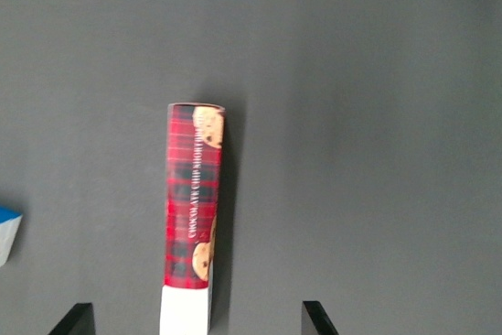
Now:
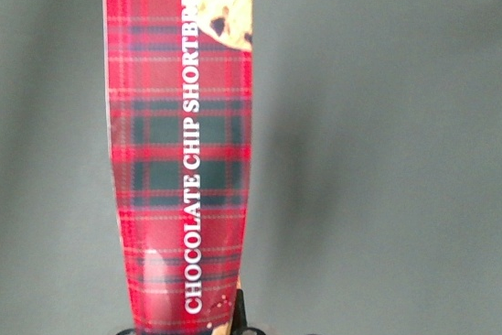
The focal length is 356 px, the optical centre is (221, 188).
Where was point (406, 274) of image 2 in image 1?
[331, 260]
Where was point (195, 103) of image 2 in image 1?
moved
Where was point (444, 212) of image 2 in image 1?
[367, 177]
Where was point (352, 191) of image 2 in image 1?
[246, 171]
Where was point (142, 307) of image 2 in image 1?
moved
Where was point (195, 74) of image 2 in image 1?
moved
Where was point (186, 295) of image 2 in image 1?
moved
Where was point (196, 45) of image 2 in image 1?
moved
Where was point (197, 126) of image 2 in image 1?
moved
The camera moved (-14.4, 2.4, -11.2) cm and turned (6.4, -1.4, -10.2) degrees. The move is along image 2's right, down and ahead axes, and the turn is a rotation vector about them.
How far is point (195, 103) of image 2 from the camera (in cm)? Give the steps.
Same point in image 1: it moved, so can't triangulate
Depth ≈ 10.3 cm
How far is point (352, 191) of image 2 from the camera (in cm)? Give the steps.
Same point in image 1: (246, 171)
Lens distortion: small
With the camera's turn undone = (246, 171) rotated by (-6.4, 1.4, 10.2) degrees = (254, 216)
Parallax in x = 254 - 352 = -98 px
Pixels from centre = 254 - 221 = 33 px
Depth = (focal length × move right - pixels from centre × move ahead) / parallax = (356 × (-14.4) - 33 × (-11.2)) / (-98) = (-5126.4 - (-369.6)) / (-98) = -4756.8 / (-98) = 48.5 cm
